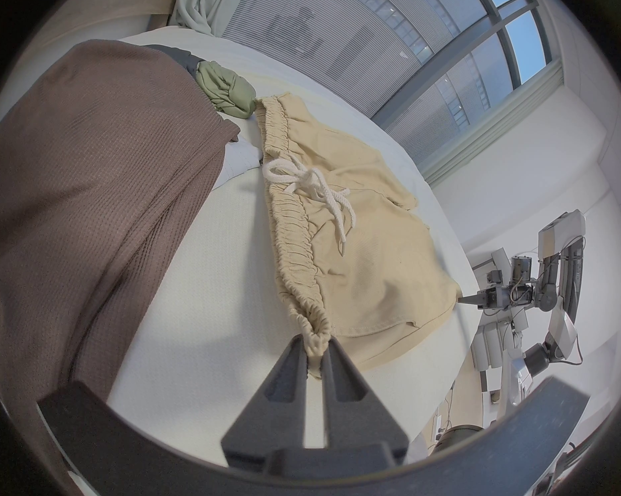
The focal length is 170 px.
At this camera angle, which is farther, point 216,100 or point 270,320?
point 216,100

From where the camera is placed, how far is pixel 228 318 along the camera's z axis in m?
0.103

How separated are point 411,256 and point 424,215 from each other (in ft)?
1.042

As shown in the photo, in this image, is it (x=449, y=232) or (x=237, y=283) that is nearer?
(x=237, y=283)

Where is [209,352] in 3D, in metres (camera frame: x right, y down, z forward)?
(-0.061, 0.064, 0.086)

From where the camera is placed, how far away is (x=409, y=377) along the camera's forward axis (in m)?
0.164

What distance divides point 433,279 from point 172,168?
0.423 m

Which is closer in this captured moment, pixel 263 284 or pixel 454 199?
pixel 263 284

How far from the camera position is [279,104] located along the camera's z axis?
0.633 ft

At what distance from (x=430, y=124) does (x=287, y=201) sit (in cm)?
186.6

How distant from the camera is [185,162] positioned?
10.0cm

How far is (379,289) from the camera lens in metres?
0.181

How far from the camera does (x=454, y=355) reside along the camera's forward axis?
10.14 inches

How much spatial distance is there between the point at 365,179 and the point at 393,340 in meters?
0.240

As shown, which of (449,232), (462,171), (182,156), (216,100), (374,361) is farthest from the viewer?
(462,171)

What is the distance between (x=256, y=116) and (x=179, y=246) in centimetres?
21.5

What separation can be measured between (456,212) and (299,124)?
214.0cm

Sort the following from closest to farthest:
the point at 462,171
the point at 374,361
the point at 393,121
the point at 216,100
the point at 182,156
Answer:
1. the point at 182,156
2. the point at 374,361
3. the point at 216,100
4. the point at 393,121
5. the point at 462,171

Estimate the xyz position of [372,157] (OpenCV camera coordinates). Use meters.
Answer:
(0.148, -0.217, 0.370)

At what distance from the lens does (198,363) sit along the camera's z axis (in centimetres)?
7.9

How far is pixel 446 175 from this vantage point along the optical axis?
153.5 centimetres

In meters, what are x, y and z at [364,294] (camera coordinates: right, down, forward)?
(0.054, 0.047, 0.167)

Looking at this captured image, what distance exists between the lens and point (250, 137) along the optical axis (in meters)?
0.199
